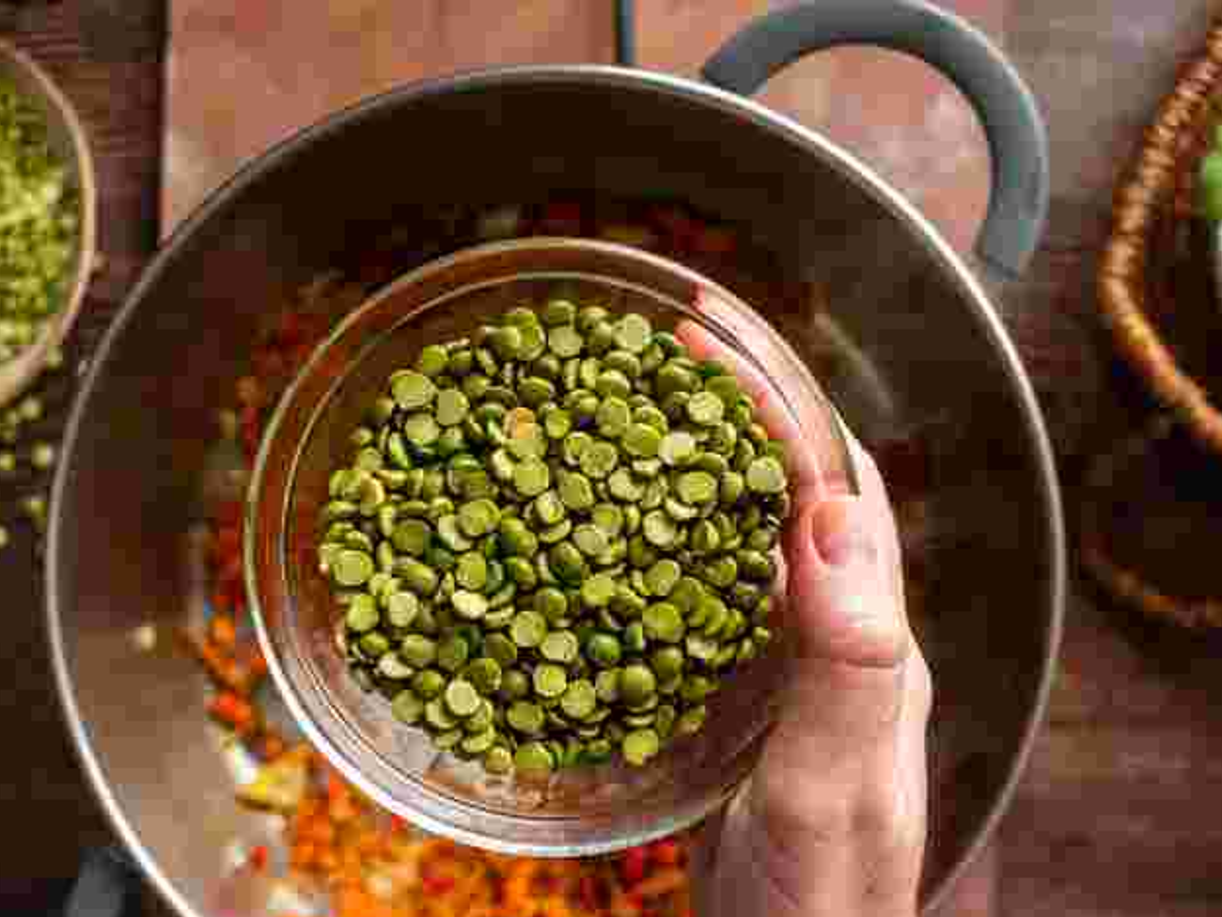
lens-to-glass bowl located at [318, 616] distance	45.3 cm
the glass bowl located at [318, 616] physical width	12.3 cm
